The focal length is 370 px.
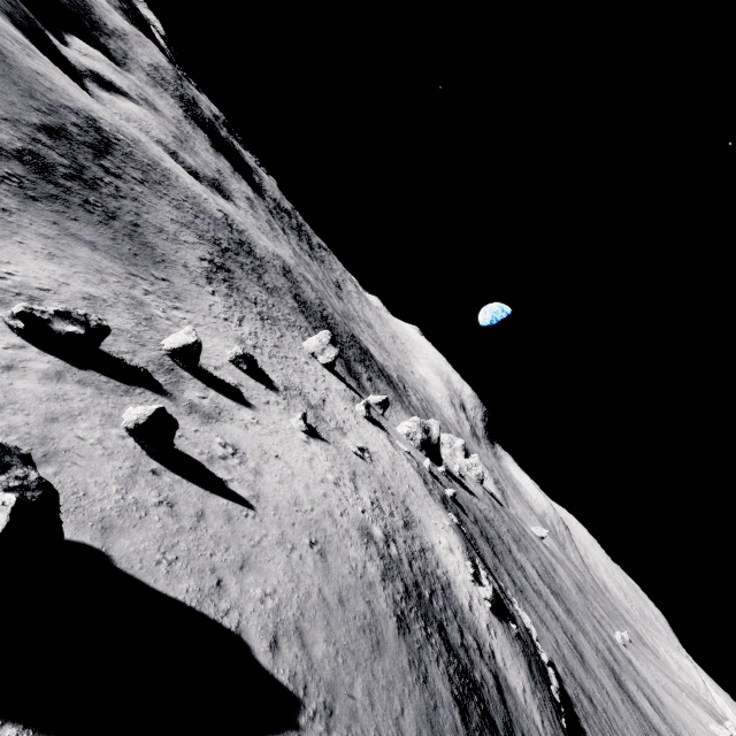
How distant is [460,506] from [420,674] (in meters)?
45.5

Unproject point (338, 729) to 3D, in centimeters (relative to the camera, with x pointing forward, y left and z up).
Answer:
(880, 70, -865)

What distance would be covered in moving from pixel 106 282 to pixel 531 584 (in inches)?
2937

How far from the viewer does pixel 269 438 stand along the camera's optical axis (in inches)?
872

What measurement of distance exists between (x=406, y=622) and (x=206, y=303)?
3665cm

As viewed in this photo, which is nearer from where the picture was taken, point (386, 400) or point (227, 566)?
point (227, 566)

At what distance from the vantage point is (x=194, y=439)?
1528cm

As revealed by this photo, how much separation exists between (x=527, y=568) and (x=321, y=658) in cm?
7702

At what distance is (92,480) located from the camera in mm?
9484

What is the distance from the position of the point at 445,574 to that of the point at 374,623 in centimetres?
1474

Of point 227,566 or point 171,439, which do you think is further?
point 171,439

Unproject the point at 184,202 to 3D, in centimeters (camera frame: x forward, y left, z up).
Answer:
(5803, 2892, 2602)

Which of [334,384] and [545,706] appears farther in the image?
[334,384]

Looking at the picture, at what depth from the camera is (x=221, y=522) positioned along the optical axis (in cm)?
1159

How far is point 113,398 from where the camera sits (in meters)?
13.8

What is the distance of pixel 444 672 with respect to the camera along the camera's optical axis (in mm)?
15312

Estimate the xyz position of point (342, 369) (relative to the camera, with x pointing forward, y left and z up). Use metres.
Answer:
(75.31, 5.30, -0.35)

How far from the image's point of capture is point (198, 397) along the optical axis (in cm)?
1991

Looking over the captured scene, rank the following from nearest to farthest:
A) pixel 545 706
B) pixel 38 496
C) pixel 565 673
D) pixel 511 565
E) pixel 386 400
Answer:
pixel 38 496
pixel 545 706
pixel 565 673
pixel 511 565
pixel 386 400

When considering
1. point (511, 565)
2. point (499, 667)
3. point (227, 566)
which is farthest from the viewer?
point (511, 565)

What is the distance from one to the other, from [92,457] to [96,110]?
6465 centimetres

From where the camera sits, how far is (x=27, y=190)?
26.4m

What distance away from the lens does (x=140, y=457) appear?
38.3 ft
